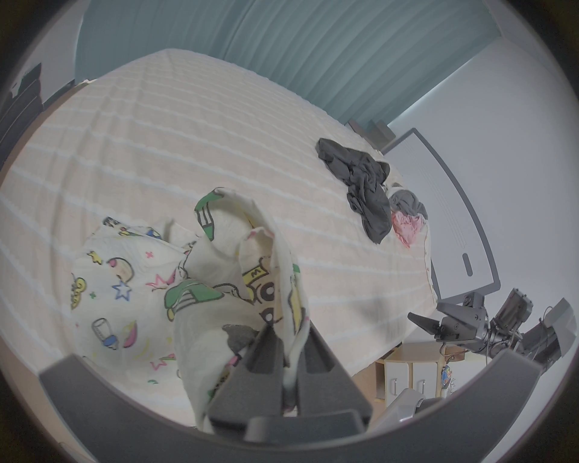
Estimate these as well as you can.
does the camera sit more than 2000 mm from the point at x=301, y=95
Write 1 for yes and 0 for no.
0
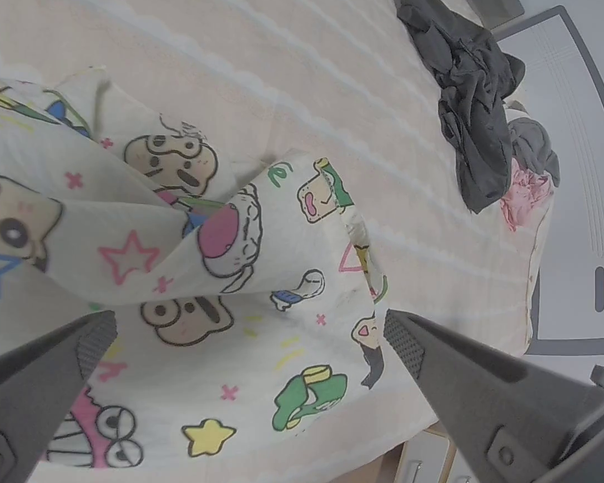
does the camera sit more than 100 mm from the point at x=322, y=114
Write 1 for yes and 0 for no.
1
